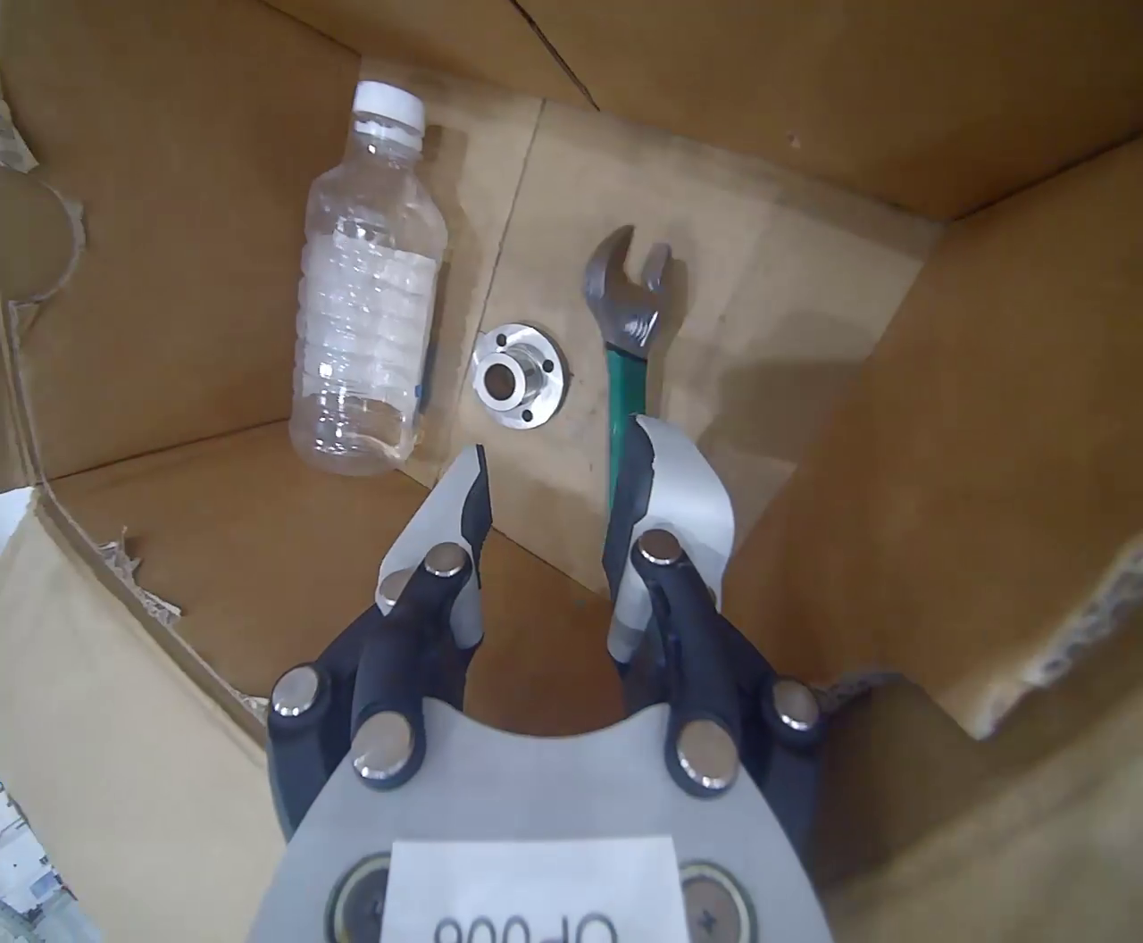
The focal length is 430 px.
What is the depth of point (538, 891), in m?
0.049
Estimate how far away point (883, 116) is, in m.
0.094
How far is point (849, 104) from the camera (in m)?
0.096
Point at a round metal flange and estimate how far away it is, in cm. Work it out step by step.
Location: (521, 374)
Endpoints: (499, 327), (541, 426)
Size in pixels = √((541 - 499)² + (426 - 327)²) = 108 px
Real size ≈ 5.6 cm
Depth = focal length · real size / size in pixels = 430 · 5.6 / 108 = 22.3 cm
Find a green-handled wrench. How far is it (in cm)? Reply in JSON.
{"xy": [625, 355], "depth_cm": 17.9}
